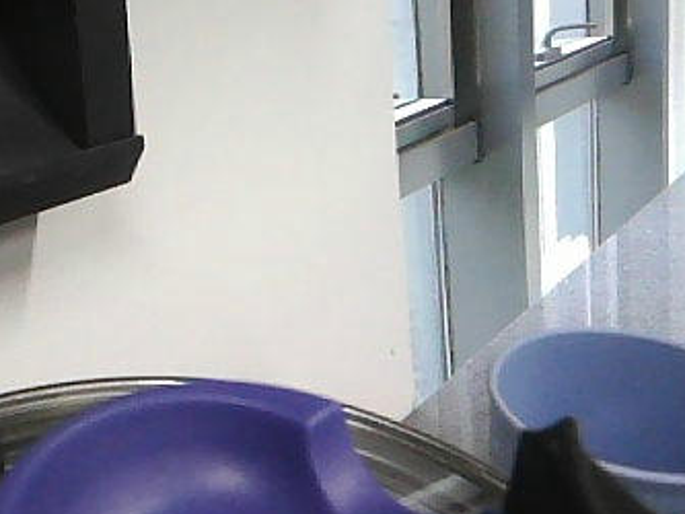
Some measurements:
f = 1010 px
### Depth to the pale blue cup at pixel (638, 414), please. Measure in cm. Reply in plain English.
The pale blue cup at pixel (638, 414) has a depth from the camera of 36.2 cm.

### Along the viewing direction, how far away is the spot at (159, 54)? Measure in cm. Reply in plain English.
Relative to the camera, the spot at (159, 54) sits at a depth of 59.5 cm.

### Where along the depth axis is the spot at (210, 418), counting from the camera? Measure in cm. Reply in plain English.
The camera is separated from the spot at (210, 418) by 10.8 cm.

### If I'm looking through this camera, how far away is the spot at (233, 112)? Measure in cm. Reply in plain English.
Relative to the camera, the spot at (233, 112) sits at a depth of 66.6 cm.

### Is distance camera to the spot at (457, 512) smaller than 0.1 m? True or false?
false

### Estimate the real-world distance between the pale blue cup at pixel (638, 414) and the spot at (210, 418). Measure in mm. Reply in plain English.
The straight-line distance between the pale blue cup at pixel (638, 414) and the spot at (210, 418) is 282 mm.

